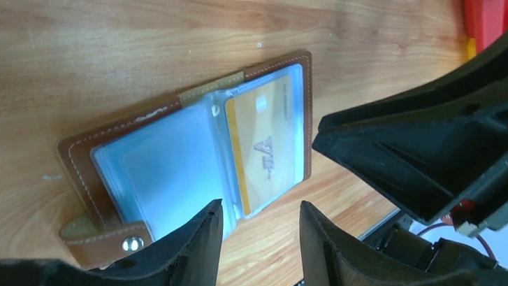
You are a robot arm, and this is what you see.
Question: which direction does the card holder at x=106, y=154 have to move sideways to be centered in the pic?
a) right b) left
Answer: a

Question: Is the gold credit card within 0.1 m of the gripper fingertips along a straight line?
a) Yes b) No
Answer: a

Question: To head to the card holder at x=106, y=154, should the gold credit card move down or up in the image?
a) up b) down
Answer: b

